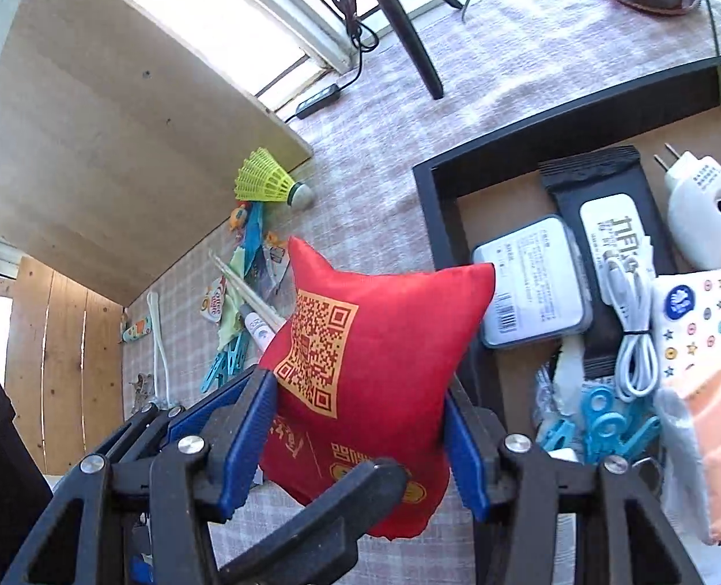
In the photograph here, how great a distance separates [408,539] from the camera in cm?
22.2

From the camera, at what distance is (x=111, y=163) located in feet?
1.127

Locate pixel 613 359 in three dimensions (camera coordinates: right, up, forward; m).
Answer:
(0.146, -0.040, 0.164)

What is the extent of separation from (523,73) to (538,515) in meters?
0.329

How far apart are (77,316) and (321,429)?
29.03 inches

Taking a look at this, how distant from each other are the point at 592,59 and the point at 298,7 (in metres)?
0.315

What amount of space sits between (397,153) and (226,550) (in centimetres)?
49.0

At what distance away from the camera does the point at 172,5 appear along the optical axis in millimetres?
279

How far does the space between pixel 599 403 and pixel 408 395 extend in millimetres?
145

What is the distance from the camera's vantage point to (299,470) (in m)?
0.117

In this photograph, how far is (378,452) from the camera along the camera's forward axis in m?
0.099

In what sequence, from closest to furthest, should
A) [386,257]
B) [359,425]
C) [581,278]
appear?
[359,425] < [581,278] < [386,257]

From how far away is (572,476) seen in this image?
67mm

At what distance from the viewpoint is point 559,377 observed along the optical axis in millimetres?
181

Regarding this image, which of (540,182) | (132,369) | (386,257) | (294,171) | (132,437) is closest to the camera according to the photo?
(132,437)

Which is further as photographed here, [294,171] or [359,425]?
[294,171]

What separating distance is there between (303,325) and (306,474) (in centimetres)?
5.6

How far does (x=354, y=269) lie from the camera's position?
0.309m

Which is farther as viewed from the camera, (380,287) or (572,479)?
(380,287)

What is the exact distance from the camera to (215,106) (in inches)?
12.14

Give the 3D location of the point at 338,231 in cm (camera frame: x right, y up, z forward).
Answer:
(-2.1, 5.8, 33.1)

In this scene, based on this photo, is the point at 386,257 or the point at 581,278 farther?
the point at 386,257

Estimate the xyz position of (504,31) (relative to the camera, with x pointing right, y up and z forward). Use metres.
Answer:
(0.149, 0.263, 0.266)
